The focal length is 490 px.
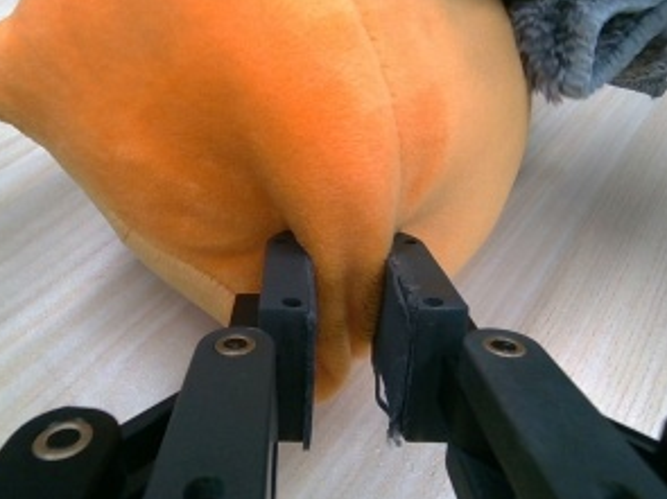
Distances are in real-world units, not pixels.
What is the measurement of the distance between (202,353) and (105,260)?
10.6cm

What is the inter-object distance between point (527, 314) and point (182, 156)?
124 millimetres

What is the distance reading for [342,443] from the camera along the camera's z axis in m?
0.131

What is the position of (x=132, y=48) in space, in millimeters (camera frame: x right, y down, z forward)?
(-34, -34, 80)

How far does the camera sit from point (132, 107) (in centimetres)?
8.6

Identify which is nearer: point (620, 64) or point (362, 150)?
point (362, 150)

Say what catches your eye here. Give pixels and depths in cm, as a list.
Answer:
- orange cushion (272, 120): 7.7 cm

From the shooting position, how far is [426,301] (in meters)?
0.077

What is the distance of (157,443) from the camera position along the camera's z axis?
0.211 feet

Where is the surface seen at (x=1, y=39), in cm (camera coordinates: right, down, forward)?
(-6.3, -4.0, 8.8)

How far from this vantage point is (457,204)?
0.365ft

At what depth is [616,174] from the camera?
21.3cm

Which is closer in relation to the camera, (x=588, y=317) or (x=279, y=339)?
(x=279, y=339)

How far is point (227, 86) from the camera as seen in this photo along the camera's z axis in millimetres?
90

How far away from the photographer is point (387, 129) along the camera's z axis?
0.081 meters

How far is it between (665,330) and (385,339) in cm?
12.6

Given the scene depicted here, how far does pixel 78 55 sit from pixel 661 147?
240 mm
